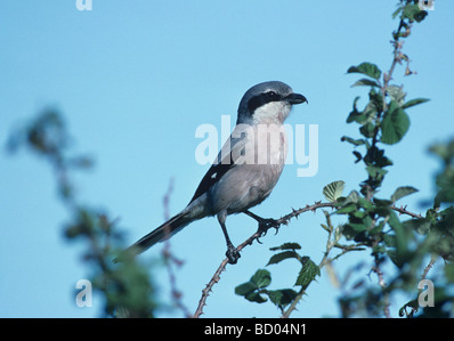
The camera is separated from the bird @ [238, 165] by 33 inches.
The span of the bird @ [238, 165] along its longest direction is 9 inches.
